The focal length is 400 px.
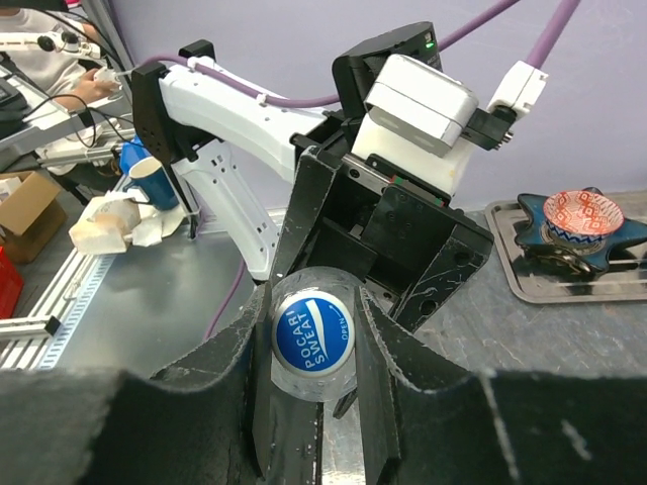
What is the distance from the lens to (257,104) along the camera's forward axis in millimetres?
369

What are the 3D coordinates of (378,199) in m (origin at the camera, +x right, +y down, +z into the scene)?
(0.033, -0.025, 0.230)

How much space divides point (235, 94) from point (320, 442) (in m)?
0.433

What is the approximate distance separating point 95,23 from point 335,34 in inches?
15.10

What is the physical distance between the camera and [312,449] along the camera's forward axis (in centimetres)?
51.6

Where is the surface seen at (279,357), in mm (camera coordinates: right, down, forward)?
(-9, 25, 85)

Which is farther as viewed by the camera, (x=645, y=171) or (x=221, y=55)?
(x=645, y=171)

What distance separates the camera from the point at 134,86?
0.413 meters

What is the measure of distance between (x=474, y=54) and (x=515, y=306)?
425 millimetres

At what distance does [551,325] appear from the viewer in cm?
59.3

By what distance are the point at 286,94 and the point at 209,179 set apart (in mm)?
310

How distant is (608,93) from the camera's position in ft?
2.292

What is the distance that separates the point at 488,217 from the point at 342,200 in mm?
624

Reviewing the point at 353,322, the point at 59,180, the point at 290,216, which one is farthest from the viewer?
the point at 59,180

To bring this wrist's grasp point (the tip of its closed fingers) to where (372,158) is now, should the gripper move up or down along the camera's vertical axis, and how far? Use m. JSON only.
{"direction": "up", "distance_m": 0.066}

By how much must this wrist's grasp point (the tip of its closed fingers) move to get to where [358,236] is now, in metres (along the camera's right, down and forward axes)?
(0.024, -0.025, 0.094)

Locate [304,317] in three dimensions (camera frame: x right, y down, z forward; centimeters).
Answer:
(-0.5, 2.1, 11.4)

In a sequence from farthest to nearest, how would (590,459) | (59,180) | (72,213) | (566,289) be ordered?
1. (72,213)
2. (59,180)
3. (566,289)
4. (590,459)

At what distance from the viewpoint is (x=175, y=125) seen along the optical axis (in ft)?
1.456

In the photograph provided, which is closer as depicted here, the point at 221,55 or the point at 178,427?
the point at 178,427

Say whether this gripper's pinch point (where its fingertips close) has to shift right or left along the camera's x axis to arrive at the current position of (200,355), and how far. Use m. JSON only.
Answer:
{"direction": "left", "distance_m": 0.024}

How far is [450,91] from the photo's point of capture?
0.158m

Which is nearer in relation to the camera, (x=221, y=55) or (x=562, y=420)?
(x=562, y=420)

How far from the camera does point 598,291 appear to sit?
0.622 m

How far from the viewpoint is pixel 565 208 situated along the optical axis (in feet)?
2.273

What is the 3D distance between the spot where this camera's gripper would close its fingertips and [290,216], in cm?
8.0

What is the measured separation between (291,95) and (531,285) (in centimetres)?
53.1
